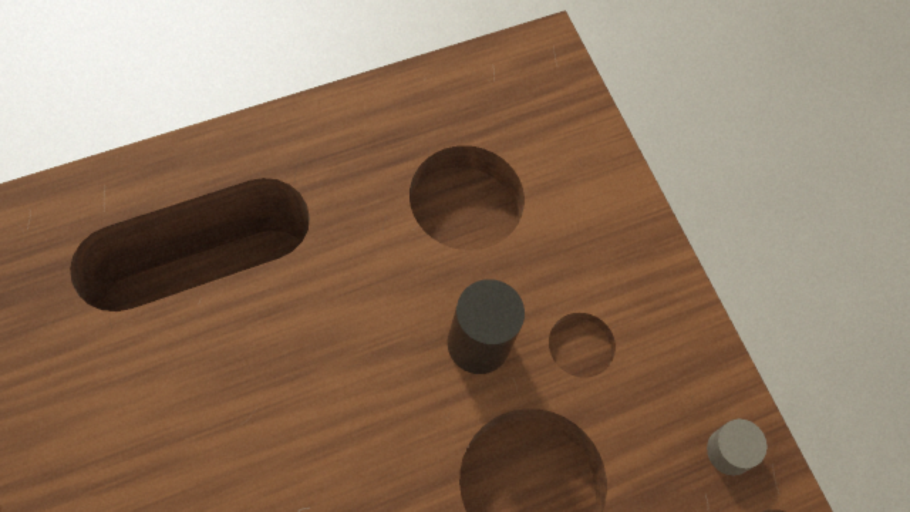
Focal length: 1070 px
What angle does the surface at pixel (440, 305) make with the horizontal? 0 degrees
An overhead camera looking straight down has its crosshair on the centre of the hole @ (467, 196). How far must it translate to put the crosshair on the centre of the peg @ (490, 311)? 4.4 centimetres
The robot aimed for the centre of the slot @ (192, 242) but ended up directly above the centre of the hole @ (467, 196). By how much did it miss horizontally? 7.8 centimetres
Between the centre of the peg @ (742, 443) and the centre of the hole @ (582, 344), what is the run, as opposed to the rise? 4.8 centimetres
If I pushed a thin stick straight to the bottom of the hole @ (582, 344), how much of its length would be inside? 0.5 centimetres
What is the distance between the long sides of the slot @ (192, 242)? 2.6 centimetres
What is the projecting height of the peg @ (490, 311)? 2.6 centimetres
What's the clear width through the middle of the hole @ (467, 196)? 3.3 centimetres
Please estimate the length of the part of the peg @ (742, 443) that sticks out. 0.9 centimetres
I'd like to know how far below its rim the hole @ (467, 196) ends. 1.4 centimetres
